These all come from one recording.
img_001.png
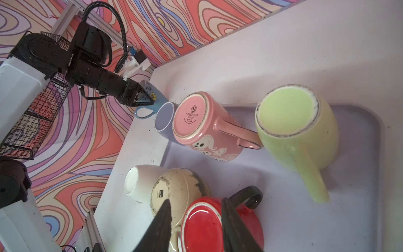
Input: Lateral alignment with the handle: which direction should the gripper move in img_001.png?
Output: right
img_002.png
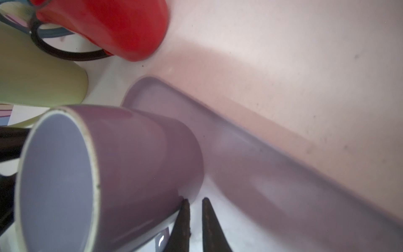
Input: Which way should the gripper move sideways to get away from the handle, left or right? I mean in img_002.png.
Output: right
